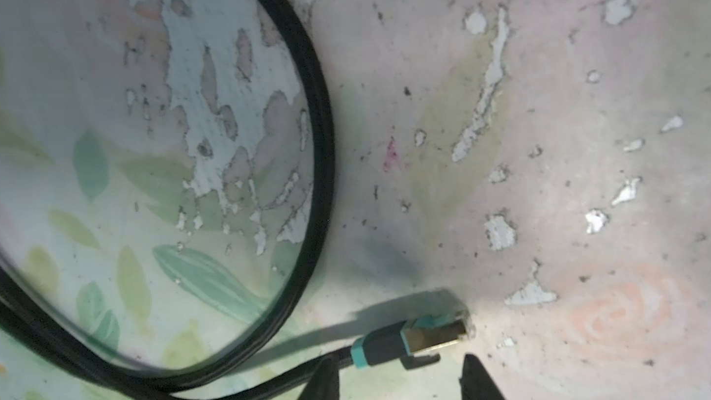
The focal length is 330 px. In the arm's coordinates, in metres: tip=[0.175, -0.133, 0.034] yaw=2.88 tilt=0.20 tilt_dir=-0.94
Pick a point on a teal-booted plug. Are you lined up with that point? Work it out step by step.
Teal-booted plug: at (423, 334)
Spot straight below the gripper: (407, 296)
Gap right in the picture ≈ 0.007 m
Gap up in the picture ≈ -0.010 m
Picture right, in the arm's axes = (cos(yaw), sin(yaw)) = (cos(2.88), sin(2.88)) = (-0.966, 0.259)
Picture up, in the arm's axes = (-sin(yaw), cos(yaw)) = (-0.259, -0.966)
Move = gap right × picture right + gap up × picture up = 0.007 × (-0.966, 0.259) + (-0.010) × (-0.259, -0.966) = (-0.004, 0.011) m
Target = tip + move = (0.175, -0.133) + (-0.004, 0.011) = (0.171, -0.122) m
Length of the move = √((-0.004)² + 0.011²) = 0.012 m
Lined up (within 0.02 m)? 0.012 < 0.02, so yes
